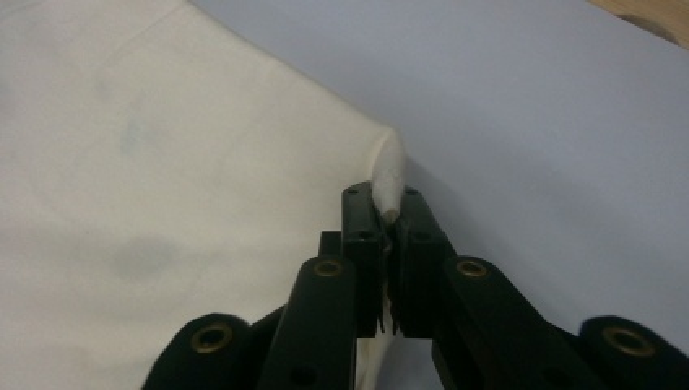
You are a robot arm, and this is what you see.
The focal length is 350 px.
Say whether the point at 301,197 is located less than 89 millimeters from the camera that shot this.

no

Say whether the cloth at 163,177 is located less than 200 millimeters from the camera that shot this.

yes

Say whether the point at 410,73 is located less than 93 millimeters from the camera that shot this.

no

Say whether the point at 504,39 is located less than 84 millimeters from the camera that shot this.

no

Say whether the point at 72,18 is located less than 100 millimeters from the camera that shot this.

no

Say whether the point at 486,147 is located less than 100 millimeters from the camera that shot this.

no

